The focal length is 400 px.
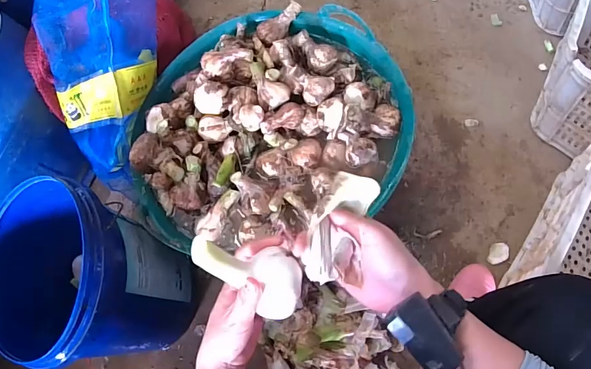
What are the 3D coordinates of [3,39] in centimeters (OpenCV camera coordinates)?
(-61.3, -35.4, 65.9)

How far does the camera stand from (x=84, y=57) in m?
0.738

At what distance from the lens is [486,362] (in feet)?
0.928

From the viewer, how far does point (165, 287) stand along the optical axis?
66.4 centimetres

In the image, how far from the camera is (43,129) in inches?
31.05

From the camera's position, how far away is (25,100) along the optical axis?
2.361ft

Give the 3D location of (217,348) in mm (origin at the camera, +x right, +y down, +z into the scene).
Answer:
(-73, 151, 344)

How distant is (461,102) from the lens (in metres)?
0.857

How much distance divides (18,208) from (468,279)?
0.837 m

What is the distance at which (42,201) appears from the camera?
0.632 metres

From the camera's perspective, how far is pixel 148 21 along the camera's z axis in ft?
2.583

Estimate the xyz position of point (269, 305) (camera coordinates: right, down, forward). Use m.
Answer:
(-0.022, 0.105, 0.338)

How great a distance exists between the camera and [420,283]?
33.2cm
